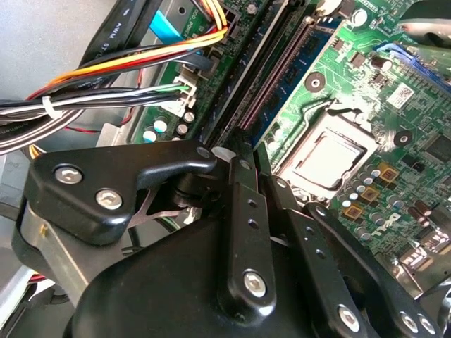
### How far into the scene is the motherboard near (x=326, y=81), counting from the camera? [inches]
In this image, the depth of the motherboard near (x=326, y=81) is roughly 6.4 inches.

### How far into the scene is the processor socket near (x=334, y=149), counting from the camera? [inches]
In this image, the depth of the processor socket near (x=334, y=149) is roughly 7.1 inches.

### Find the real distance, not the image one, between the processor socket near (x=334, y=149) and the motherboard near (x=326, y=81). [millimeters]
A string stretched from the processor socket near (x=334, y=149) to the motherboard near (x=326, y=81) would measure 44 millimeters.

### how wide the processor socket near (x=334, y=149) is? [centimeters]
The processor socket near (x=334, y=149) is roughly 5.5 centimeters across.

